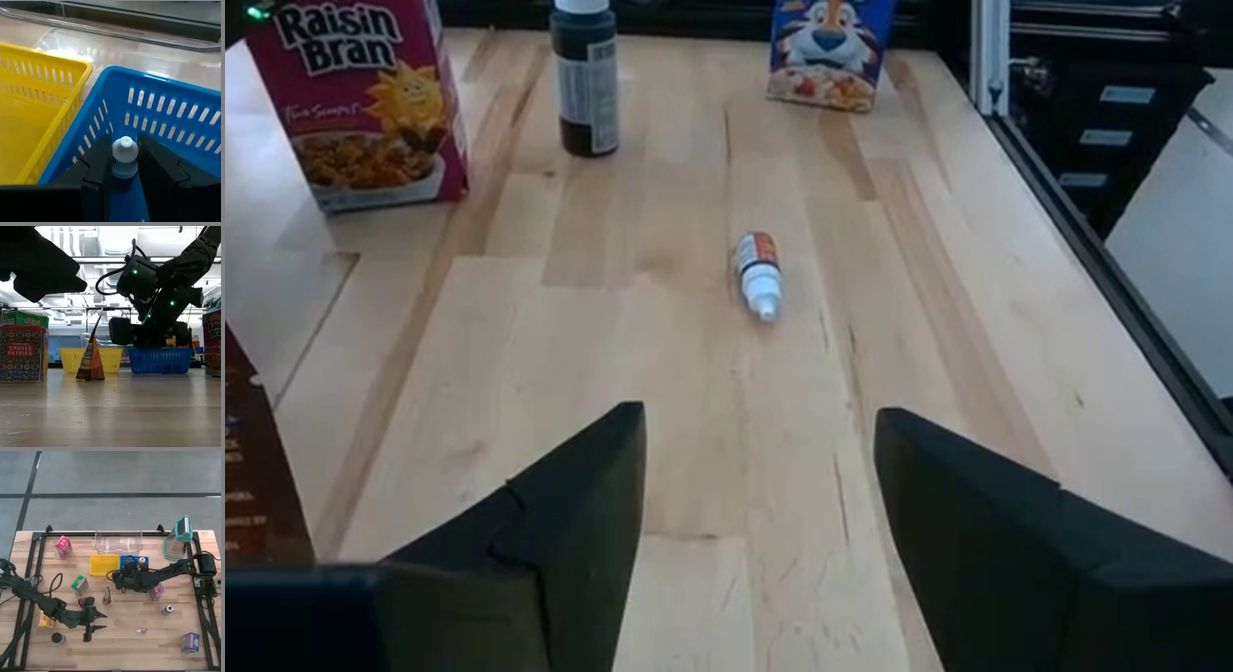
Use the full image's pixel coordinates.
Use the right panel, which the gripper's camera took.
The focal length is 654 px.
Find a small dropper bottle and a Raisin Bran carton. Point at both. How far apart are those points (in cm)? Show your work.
Small dropper bottle: pixel (753, 274), depth ≈ 29.3 cm
Raisin Bran carton: pixel (353, 73), depth ≈ 28.6 cm
Offset in the image plane ≈ 19.9 cm
Depth offset = 29.3 - 28.6 = 0.7 cm
Distance = √(offset in the image plane² + depth offset²) = √(19.9² + 0.7²) = 19.9 cm
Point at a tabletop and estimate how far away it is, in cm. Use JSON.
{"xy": [660, 332], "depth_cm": 28.4}
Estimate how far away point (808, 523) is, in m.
0.22
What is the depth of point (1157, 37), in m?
0.54
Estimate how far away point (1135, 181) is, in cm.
60.6
